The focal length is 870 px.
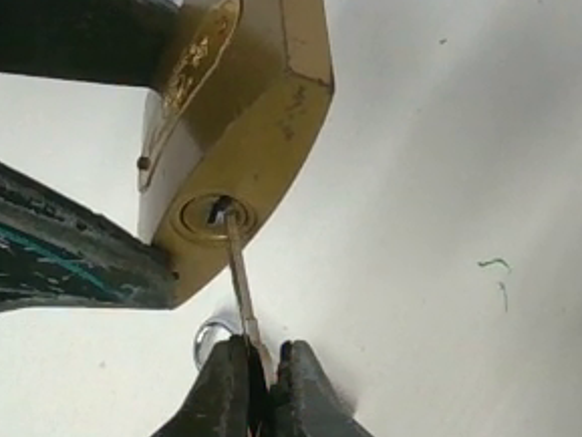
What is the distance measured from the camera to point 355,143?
312 millimetres

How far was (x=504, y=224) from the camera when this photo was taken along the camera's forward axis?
267 mm

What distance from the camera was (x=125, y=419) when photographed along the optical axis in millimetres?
348

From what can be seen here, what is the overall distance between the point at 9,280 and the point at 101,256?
0.072ft

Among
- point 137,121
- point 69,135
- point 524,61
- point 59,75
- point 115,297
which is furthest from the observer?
point 69,135

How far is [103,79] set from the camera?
197 millimetres

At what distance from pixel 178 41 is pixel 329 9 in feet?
0.57

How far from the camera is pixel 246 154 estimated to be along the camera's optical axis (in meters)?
0.14

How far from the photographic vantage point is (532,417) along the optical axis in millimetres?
245

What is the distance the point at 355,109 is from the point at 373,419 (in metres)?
0.11

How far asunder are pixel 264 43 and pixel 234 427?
64mm

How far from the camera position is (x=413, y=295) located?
28.0 centimetres

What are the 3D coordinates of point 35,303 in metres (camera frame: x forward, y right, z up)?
(0.164, -0.049, -0.016)

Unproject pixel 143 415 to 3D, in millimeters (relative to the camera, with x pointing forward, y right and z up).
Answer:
(343, -59, -79)

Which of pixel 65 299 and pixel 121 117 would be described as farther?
pixel 121 117

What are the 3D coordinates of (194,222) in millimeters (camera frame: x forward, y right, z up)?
(154, -17, -1)

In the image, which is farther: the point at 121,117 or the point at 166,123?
the point at 121,117

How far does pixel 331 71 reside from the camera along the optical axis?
13.5cm

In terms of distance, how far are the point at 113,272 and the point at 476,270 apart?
0.14m

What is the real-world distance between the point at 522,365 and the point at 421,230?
2.22 inches

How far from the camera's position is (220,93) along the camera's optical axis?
146 millimetres

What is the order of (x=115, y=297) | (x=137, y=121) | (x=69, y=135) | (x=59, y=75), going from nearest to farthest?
(x=115, y=297)
(x=59, y=75)
(x=137, y=121)
(x=69, y=135)
